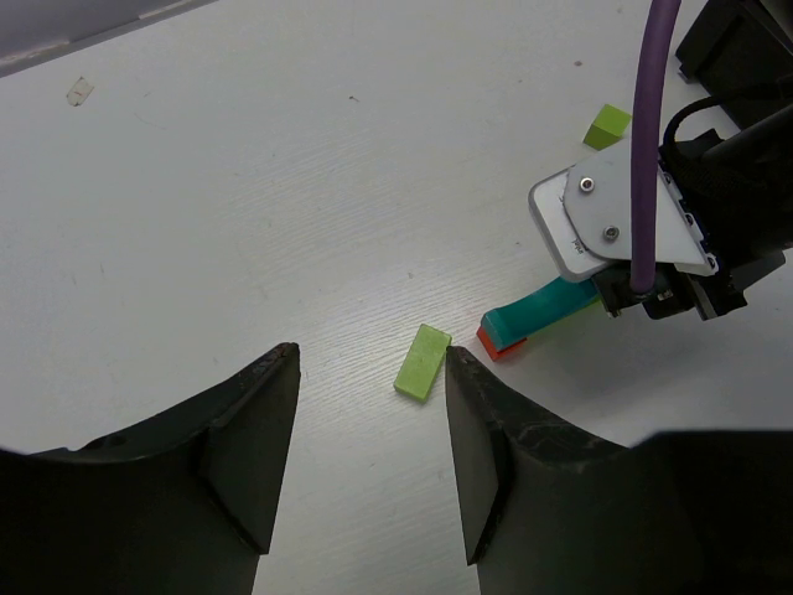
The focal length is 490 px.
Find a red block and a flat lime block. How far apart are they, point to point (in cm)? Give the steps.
Red block: pixel (498, 348), depth: about 33.1 cm
Flat lime block: pixel (421, 360), depth: about 34.8 cm
Offset in the image plane: about 5.2 cm
Depth offset = 34.8 - 33.1 = 1.7 cm
Distance = sqrt(offset in the image plane^2 + depth offset^2) = sqrt(5.2^2 + 1.7^2) = 5.5 cm
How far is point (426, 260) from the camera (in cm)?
39.3
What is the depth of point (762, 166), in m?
0.20
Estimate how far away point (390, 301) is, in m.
0.39
